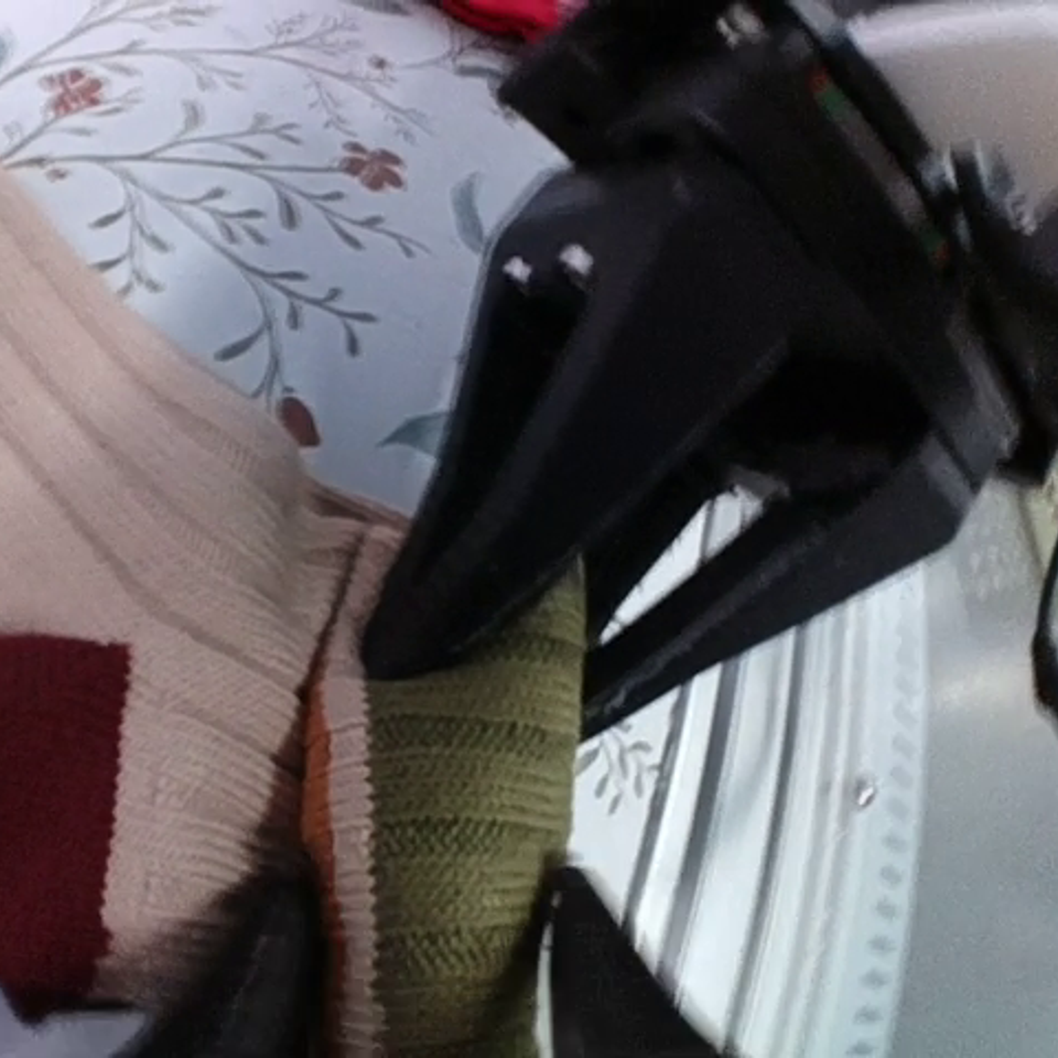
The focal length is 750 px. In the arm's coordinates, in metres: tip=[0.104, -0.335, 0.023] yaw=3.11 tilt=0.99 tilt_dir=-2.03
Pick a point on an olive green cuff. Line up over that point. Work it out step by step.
Olive green cuff: at (468, 838)
Going straight down, the gripper lands at: (430, 899)
Offset right in the image ~ -0.004 m
Offset up in the image ~ 0.009 m
Image right, in the arm's axes = (cos(yaw), sin(yaw)) = (cos(3.11), sin(3.11)) = (-1.000, 0.032)
Image up, in the arm's axes = (-sin(yaw), cos(yaw)) = (-0.032, -1.000)
Move = offset right * image right + offset up * image up = -0.004 * (-1.000, 0.032) + 0.009 * (-0.032, -1.000) = (0.004, -0.009) m
Goal = tip + move = (0.104, -0.335) + (0.004, -0.009) = (0.108, -0.344) m
Length of the move = sqrt(0.004**2 + (-0.009)**2) = 0.010 m
Lined up already (within 0.02 m)? 0.010 < 0.02, so yes
